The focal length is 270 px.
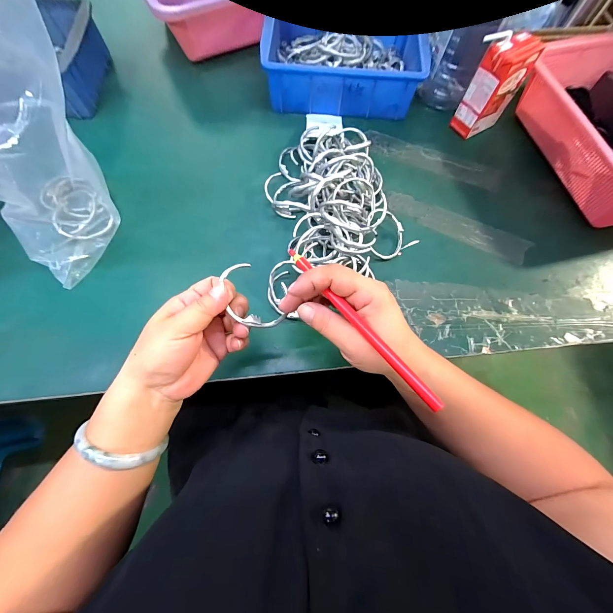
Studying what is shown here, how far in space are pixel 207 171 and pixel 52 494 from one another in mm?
415

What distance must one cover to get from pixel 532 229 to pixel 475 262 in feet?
0.352

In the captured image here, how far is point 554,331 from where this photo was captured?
1.117 ft

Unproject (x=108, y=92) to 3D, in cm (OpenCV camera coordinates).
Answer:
(-32.9, -35.6, 45.8)

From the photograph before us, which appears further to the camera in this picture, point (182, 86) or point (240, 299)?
point (182, 86)

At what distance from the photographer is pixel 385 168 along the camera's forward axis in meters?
0.420

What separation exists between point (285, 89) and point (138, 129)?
246 millimetres

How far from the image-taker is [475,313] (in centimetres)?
34.5

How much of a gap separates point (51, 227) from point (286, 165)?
318 mm

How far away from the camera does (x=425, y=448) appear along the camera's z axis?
0.731 feet

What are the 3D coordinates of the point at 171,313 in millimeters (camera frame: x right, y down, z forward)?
(-110, 5, 224)

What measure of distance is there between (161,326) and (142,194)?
0.281 metres

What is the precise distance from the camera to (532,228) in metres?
0.390

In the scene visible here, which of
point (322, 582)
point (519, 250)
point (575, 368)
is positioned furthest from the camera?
point (575, 368)

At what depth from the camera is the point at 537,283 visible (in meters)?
0.362

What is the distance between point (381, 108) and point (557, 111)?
0.240 meters

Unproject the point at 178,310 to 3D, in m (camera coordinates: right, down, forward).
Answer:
(-0.106, 0.003, 0.228)

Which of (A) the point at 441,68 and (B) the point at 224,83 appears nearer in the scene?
(A) the point at 441,68

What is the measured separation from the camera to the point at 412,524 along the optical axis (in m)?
0.156

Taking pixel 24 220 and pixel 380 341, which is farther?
pixel 24 220

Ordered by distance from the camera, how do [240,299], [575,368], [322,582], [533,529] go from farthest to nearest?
[575,368] → [240,299] → [533,529] → [322,582]

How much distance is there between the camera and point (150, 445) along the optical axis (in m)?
0.227

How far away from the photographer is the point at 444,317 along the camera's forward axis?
1.123 feet
